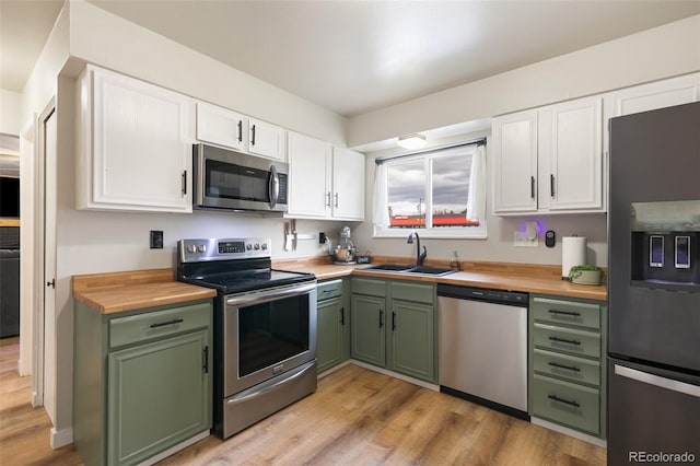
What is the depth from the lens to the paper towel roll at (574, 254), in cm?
233.6
